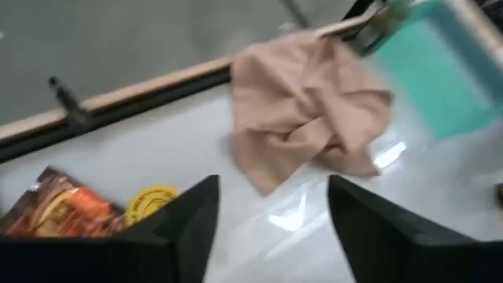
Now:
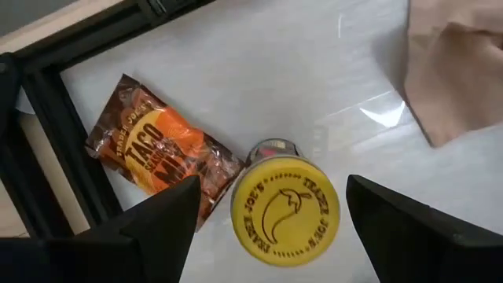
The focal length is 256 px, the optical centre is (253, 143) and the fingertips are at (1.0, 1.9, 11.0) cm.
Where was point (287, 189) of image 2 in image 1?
[156, 199]
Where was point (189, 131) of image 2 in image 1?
[97, 203]
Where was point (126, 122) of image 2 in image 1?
[44, 200]
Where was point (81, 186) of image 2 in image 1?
out of view
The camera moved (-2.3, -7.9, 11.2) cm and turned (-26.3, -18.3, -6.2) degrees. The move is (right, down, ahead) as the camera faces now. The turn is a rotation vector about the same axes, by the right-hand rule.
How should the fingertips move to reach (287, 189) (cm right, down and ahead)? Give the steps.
In image 1: (156, 199)
Lens distortion: small
Without the rotation = (156, 199) rotated by (26.3, 18.3, 6.2) degrees = (244, 73)
Shift in y = 73 - 189 = -116 px
Pixels from centre = 73 - 143 = -70 px
Depth = (focal length * move down - pixels from centre * move ahead) / shift = (256 * (-7.9) - (-70) * 11.2) / (-116) = (-2022.4 - (-784)) / (-116) = -1238.4 / (-116) = 10.7 cm
Right of the camera = (x - centre x) * depth / focal length = (287 - 253) * 10.7 / 256 = 1.4 cm
Down from the camera = (y - centre y) * depth / focal length = (189 - 143) * 10.7 / 256 = 1.9 cm
From the fingertips = (right, down, depth) - fingertips = (1.4, 1.9, 10.7) - (1.0, 1.9, 11.0) = (0.4, 0.0, -0.3) cm
Between the fingers? yes
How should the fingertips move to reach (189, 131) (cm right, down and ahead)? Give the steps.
In image 1: (97, 203)
Lens distortion: small
Without the rotation = (97, 203) rotated by (26.3, 18.3, 6.2) degrees = (195, 71)
Shift in y = 71 - 131 = -60 px
Pixels from centre = 71 - 143 = -72 px
Depth = (focal length * move down - pixels from centre * move ahead) / shift = (256 * (-7.9) - (-72) * 11.2) / (-60) = (-2022.4 - (-806.4)) / (-60) = -1216 / (-60) = 20.3 cm
Right of the camera = (x - centre x) * depth / focal length = (189 - 253) * 20.3 / 256 = -5.1 cm
Down from the camera = (y - centre y) * depth / focal length = (131 - 143) * 20.3 / 256 = -1.0 cm
From the fingertips = (right, down, depth) - fingertips = (-5.1, -1.0, 20.3) - (1.0, 1.9, 11.0) = (-6.1, -2.9, 9.3) cm
Between the fingers? no
